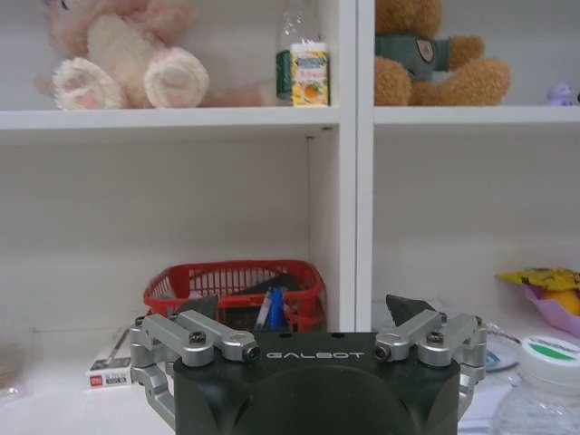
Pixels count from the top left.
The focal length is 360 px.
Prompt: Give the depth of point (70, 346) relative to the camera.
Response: 57.3 centimeters

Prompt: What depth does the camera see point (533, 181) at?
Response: 67.0 centimeters

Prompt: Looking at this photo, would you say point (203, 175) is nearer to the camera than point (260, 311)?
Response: no

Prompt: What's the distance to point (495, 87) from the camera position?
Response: 42.6 centimeters

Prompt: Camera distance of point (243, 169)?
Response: 61.6 centimeters

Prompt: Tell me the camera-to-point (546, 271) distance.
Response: 62.5 centimeters

